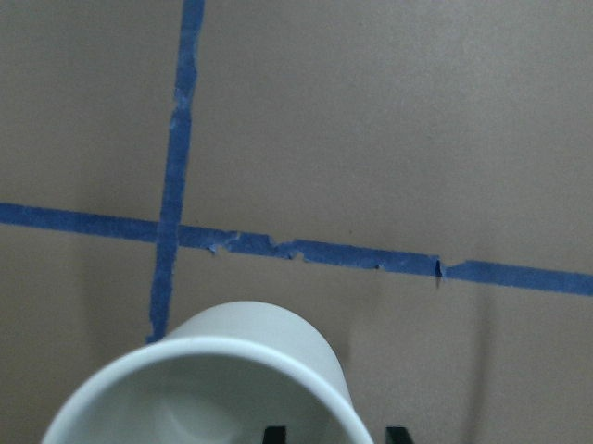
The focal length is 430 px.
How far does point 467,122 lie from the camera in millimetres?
195

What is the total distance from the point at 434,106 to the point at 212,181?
107 mm

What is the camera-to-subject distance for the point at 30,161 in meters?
0.196

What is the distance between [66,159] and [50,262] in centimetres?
4.7

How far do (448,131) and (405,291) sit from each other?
0.248ft

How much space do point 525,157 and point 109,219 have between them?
0.191 metres

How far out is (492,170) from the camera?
195 mm

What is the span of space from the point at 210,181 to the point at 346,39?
0.090m

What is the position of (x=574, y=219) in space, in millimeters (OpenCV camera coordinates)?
(126, 0, 194)

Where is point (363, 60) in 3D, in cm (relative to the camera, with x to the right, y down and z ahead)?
(3.0, -7.3, 19.6)

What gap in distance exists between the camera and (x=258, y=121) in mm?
196

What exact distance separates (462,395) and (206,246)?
0.134 meters

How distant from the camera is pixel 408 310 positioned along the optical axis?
0.194 meters

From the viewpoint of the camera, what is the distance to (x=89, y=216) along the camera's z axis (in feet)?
0.641

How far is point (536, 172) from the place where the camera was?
194 mm

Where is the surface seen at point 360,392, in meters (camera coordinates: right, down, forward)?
(0.028, 0.078, 0.193)

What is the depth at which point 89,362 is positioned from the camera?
19.4 centimetres

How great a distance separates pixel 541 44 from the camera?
19.6cm
